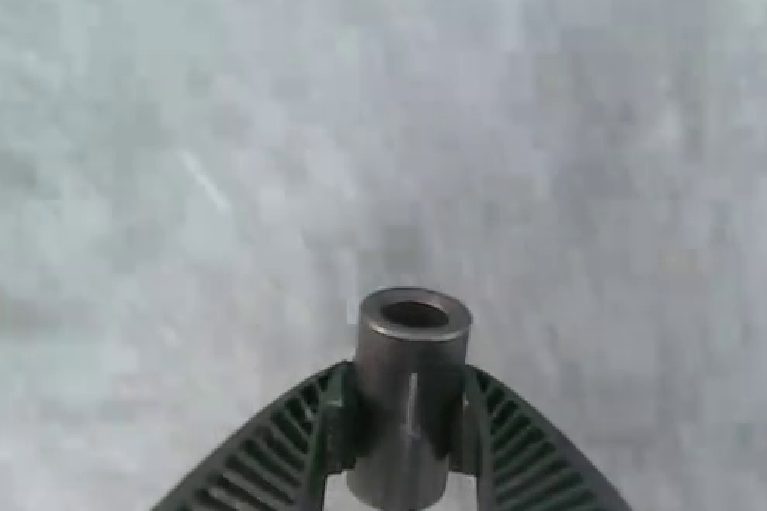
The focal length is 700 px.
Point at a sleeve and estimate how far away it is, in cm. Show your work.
Pixel: (411, 367)
Endpoints: (362, 398), (461, 403)
Apparent size = sqrt((461 - 362)^2 + (403 - 398)^2) = 99 px
Actual size ≈ 1.7 cm
Depth = focal length * actual size / apparent size = 700 * 1.7 / 99 = 12.0 cm
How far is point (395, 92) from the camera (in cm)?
16.3
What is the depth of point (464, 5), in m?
0.166
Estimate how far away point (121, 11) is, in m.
0.164
